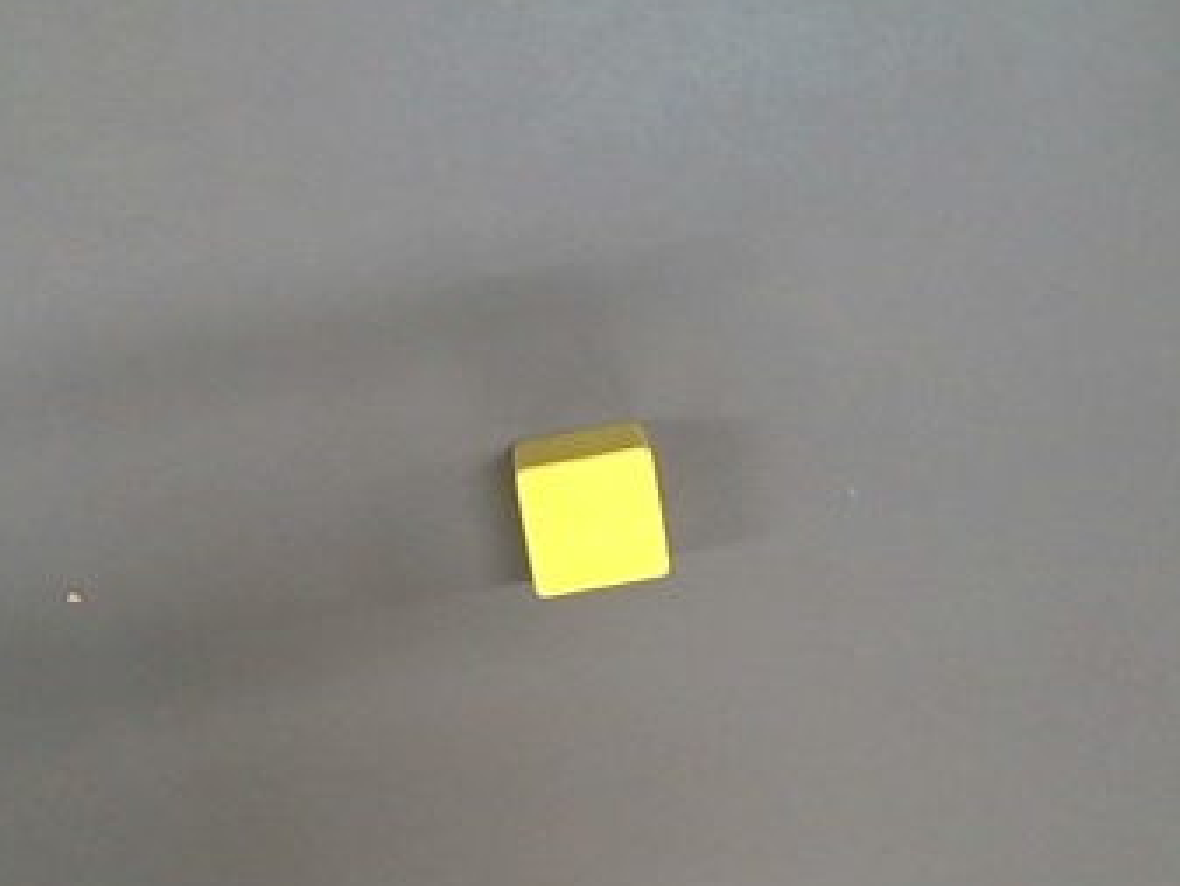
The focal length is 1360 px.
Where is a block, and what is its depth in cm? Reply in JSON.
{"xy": [590, 516], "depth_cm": 47.9}
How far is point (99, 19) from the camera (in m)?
0.480
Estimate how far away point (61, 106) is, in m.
0.488
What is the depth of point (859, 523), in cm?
53.1
